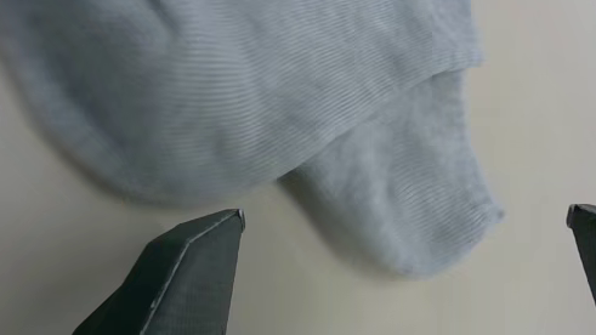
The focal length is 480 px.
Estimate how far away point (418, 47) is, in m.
0.15
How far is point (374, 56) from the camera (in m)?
0.14
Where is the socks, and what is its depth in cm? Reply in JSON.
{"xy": [247, 75], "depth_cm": 10.9}
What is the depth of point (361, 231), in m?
0.13
